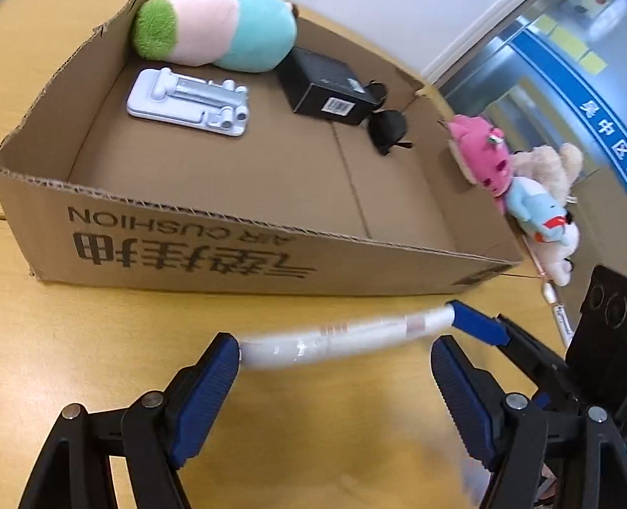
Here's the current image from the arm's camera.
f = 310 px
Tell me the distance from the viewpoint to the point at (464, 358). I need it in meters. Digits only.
0.09

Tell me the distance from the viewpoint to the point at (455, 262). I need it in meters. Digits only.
0.21

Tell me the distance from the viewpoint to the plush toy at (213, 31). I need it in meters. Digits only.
0.22

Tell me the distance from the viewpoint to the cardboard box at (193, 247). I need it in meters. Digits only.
0.13

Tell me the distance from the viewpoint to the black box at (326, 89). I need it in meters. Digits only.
0.31

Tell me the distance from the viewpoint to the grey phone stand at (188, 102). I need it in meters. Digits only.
0.22

